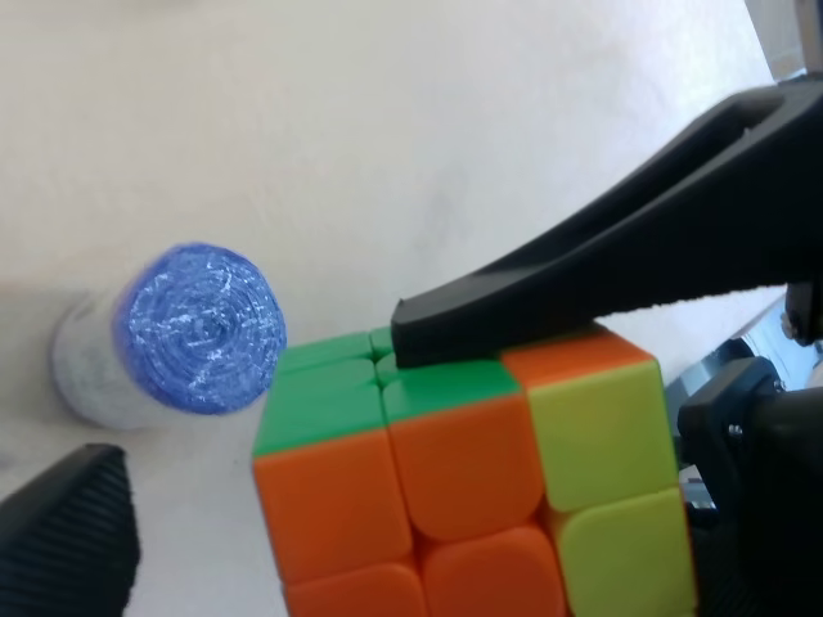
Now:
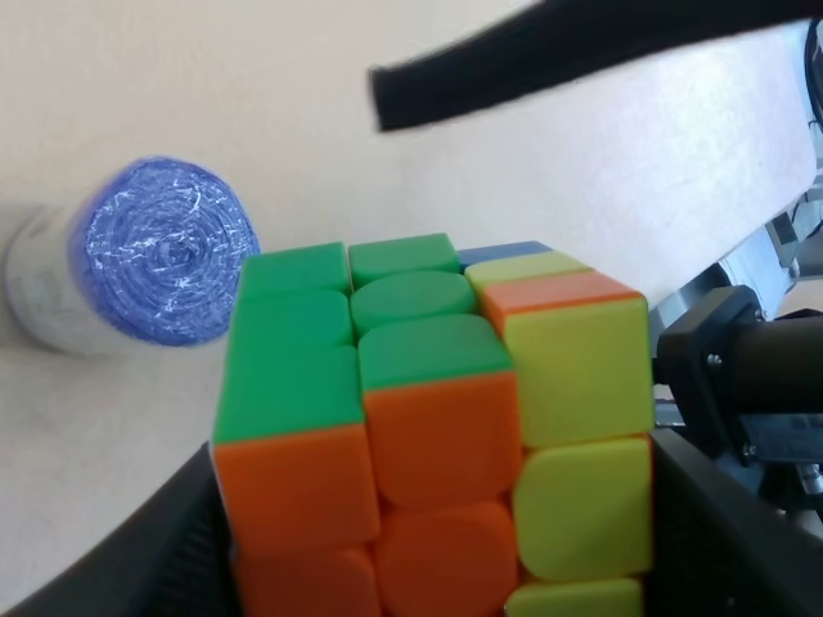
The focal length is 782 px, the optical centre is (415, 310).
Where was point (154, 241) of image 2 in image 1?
[190, 317]
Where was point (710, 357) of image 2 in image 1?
[731, 428]
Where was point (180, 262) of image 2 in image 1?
[212, 337]
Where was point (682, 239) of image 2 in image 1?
[698, 313]
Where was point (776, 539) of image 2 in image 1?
on the gripper
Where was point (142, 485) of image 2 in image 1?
[174, 557]
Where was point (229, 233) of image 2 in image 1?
[257, 309]
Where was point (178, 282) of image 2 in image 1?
[210, 354]
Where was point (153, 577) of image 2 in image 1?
on the gripper
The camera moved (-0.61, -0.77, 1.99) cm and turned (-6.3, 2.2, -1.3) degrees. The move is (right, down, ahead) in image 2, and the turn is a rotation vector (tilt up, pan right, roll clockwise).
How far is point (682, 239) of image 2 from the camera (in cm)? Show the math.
Match in image 1: (698, 313)
Lens distortion: small
Without the rotation = (698, 313) rotated by (6.3, -2.2, 1.3) degrees = (667, 233)
Parallax in x = 667 - 682 = -15 px
Pixels from centre = 667 - 415 = 252 px
Depth = (focal length * move right - pixels from centre * move ahead) / parallax = (782 * (-0.61) - 252 * 1.99) / (-15) = (-477.02 - 501.48) / (-15) = -978.5 / (-15) = 65.2 cm
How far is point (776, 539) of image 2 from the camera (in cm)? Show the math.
Match in image 1: it moves with the camera, so can't triangulate
Depth by eye: about 8.5 cm
